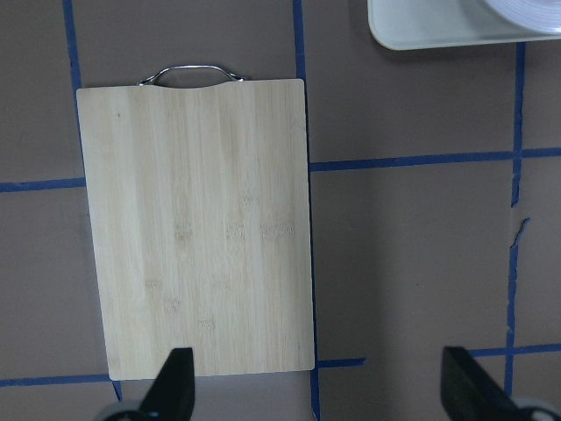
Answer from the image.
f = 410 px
At what distance from the camera does point (67, 270) appear? Give it in cm.

46.7

What's the depth to point (14, 311)? Give it in cm.

47.3

Give me the range from the camera to point (519, 186). Give it in cm.

45.6

